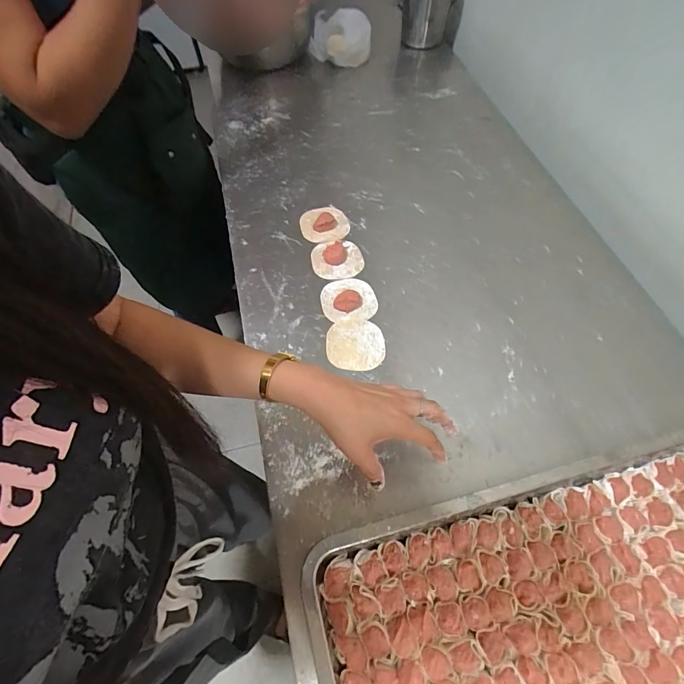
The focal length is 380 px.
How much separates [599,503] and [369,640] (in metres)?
0.28

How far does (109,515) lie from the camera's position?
0.634 ft

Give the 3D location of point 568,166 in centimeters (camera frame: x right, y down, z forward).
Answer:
(53.8, -41.7, 90.7)

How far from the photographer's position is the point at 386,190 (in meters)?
0.70

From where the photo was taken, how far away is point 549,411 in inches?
19.18

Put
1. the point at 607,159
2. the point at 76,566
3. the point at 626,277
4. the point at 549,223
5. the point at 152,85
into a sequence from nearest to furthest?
the point at 76,566 → the point at 626,277 → the point at 549,223 → the point at 152,85 → the point at 607,159

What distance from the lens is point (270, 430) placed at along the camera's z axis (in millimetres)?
494

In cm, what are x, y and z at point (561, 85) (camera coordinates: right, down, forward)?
(40.4, -47.3, 70.4)

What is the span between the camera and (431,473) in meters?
0.46

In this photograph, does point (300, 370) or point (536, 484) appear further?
point (536, 484)

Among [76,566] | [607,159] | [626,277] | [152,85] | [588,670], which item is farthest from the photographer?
[607,159]

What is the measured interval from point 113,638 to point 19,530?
0.467 ft

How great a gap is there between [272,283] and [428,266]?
0.823 ft

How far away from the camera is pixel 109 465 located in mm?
190

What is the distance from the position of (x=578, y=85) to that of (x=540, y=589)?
0.83 metres

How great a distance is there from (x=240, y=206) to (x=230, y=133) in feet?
0.77

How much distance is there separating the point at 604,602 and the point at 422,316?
37.6cm

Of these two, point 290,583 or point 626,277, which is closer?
point 290,583

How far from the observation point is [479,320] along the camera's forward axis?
56.1 cm

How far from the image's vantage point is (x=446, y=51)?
2.961 feet

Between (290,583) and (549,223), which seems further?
(549,223)

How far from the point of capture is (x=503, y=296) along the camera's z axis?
22.65 inches

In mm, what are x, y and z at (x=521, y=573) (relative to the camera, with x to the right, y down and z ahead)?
(180, 232, 384)
